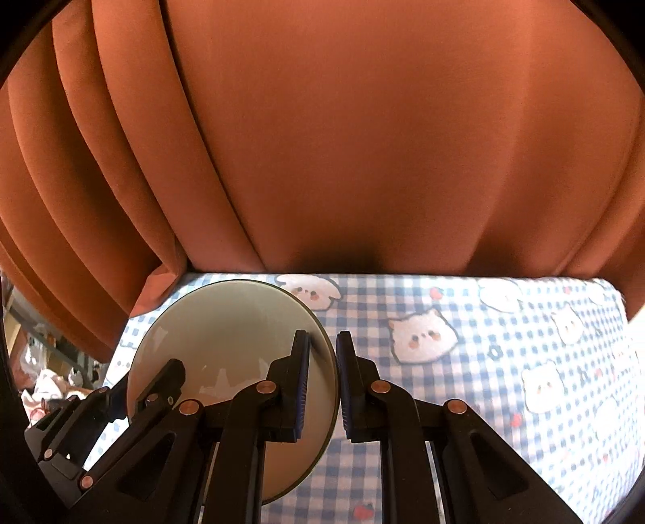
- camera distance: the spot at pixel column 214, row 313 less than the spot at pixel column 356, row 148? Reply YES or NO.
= YES
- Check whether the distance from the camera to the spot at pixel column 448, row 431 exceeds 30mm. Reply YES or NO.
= YES
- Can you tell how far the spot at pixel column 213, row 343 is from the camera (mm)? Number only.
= 146
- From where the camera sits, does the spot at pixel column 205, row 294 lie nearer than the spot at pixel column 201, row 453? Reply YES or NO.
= NO
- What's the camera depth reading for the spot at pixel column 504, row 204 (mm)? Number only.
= 266
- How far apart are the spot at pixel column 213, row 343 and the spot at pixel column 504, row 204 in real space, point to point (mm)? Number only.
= 375
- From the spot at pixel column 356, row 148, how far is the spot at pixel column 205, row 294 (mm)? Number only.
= 205
